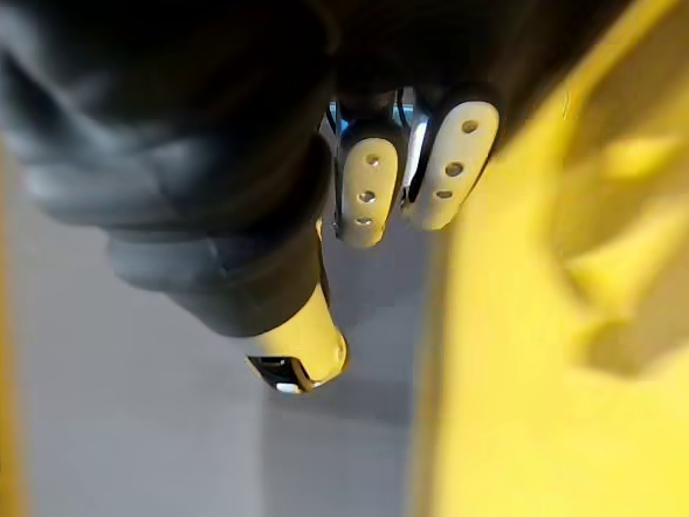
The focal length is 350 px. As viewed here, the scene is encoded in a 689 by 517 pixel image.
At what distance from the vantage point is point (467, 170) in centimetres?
8.5

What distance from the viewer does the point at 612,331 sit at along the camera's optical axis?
125 mm

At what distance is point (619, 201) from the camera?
0.103 m

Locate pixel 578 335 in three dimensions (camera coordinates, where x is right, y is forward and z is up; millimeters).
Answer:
(85, 133, -28)

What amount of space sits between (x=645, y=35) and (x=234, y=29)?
0.087 m

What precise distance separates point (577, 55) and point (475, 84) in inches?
0.82

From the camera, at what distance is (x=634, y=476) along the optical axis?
0.110 meters

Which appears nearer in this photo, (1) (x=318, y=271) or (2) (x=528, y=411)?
(1) (x=318, y=271)

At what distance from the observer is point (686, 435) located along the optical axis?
80 mm

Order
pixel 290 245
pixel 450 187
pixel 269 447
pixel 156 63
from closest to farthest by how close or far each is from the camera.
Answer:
1. pixel 156 63
2. pixel 290 245
3. pixel 450 187
4. pixel 269 447

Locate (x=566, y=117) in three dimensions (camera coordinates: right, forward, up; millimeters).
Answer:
(55, 92, 35)

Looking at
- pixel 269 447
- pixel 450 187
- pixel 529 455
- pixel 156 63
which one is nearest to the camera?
pixel 156 63

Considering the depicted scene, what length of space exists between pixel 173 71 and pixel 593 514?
16.0cm

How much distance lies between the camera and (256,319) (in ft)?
0.267

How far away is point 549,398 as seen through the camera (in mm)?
129

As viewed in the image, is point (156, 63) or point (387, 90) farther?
point (387, 90)

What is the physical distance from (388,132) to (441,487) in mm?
133

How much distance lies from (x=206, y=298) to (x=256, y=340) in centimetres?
1.8

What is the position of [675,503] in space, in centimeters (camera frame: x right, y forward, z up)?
(9.5, 10.1, -7.0)

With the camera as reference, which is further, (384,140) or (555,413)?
(555,413)

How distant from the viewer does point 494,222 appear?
0.371 ft

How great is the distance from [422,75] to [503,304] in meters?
0.083

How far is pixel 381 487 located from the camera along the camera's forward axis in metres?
0.160
